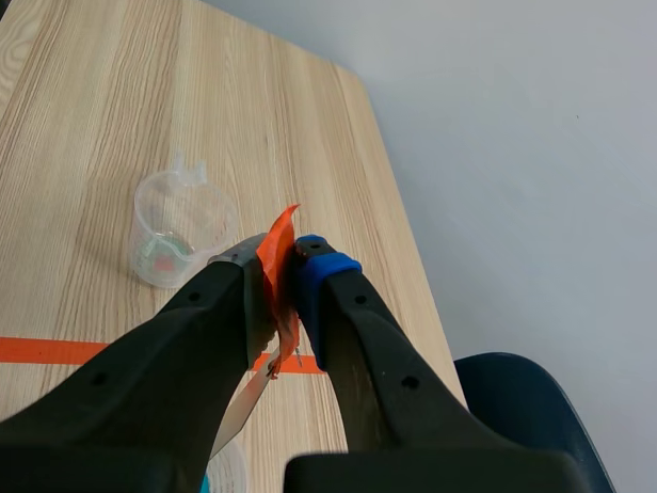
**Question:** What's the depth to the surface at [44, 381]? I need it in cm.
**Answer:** 32.4 centimeters.

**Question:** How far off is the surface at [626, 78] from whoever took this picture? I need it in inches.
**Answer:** 28.7 inches.

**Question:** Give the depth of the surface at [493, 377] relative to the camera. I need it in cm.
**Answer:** 57.5 centimeters.

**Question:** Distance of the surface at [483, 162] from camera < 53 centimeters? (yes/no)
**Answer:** No.

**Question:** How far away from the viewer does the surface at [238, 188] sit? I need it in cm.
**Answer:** 54.5 centimeters.

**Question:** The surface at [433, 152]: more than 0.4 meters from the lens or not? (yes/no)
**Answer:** Yes.

